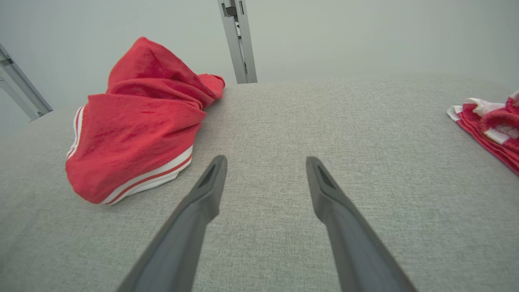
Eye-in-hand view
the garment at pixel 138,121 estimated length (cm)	17.2
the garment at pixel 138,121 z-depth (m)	0.199
